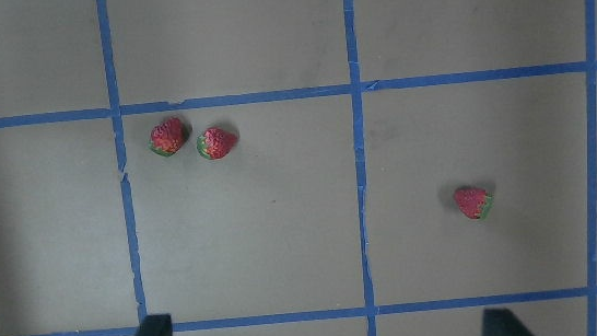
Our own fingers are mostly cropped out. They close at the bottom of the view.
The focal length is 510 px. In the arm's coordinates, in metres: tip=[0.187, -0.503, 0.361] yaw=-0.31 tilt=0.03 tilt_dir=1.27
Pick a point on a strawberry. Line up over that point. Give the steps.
Strawberry: pixel (475, 201)
Going straight down, the gripper lands at: (301, 172)
Error right in the picture ≈ 0.169 m
Error up in the picture ≈ -0.031 m
Picture right, in the arm's axes = (cos(yaw), sin(yaw)) = (cos(-0.31), sin(-0.31)) = (0.952, -0.305)
Picture up, in the arm's axes = (-sin(yaw), cos(yaw)) = (0.305, 0.952)
Move = error right × picture right + error up × picture up = 0.169 × (0.952, -0.305) + (-0.031) × (0.305, 0.952) = (0.151, -0.081) m
Goal = tip + move = (0.187, -0.503) + (0.151, -0.081) = (0.338, -0.584) m
Distance to move = √(0.151² + (-0.081)²) = 0.171 m
Lined up to begin with (within 0.02 m)? 0.171 ≥ 0.02, so no
